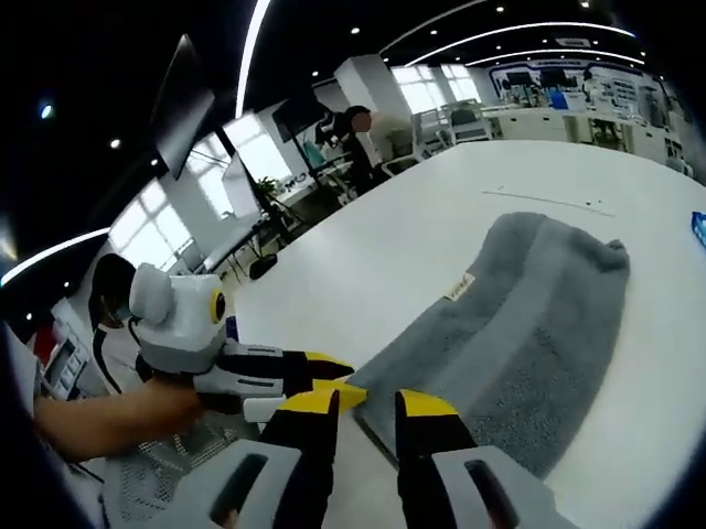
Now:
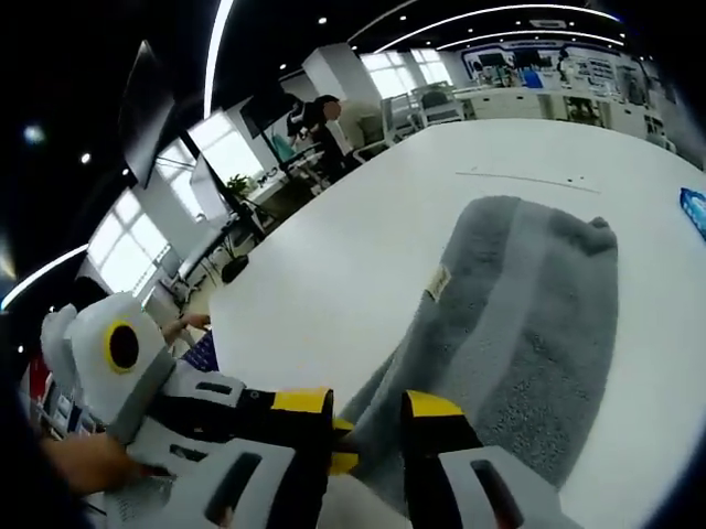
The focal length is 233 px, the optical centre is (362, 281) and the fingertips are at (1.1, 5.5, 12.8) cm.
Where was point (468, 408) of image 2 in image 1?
[469, 393]
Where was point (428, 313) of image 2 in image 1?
[444, 315]
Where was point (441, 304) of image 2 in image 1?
[457, 309]
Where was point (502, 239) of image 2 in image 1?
[525, 253]
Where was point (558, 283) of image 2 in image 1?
[570, 294]
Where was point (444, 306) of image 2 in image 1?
[459, 311]
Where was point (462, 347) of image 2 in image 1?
[472, 342]
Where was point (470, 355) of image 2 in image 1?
[478, 349]
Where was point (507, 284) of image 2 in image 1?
[523, 291]
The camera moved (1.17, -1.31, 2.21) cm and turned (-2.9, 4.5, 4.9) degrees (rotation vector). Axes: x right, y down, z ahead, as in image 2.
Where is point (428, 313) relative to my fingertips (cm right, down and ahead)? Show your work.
Match in image 1: (444, 315)
Lens distortion: small
Without the rotation = (444, 315) rotated by (2.9, -4.5, -4.9) degrees = (426, 296)
Disparity in y = 296 - 313 = -17 px
Pixels from centre = 296 - 281 = 15 px
Depth = (focal length * move down - pixels from centre * move ahead) / disparity = (233 * (-1.31) - 15 * 2.21) / (-17) = (-305.23 - 33.15) / (-17) = -338.38 / (-17) = 19.9 cm
Right of the camera: about 5.8 cm
Down from the camera: about 2.9 cm
Offset = (right, down, depth) - fingertips = (5.8, 2.9, 19.9) - (1.1, 5.5, 12.8) = (4.7, -2.6, 7.1) cm
Would the fingertips close on that exact spot? no
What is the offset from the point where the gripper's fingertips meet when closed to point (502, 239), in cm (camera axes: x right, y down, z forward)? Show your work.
Match in image 1: (525, 253)
Lens distortion: too large to triangulate
Depth: about 19.7 cm
Right of the camera: about 13.7 cm
Down from the camera: about -4.1 cm
Offset = (right, down, depth) - fingertips = (13.7, -4.1, 19.7) - (1.1, 5.5, 12.8) = (12.6, -9.6, 6.9) cm
Would the fingertips close on that exact spot? no
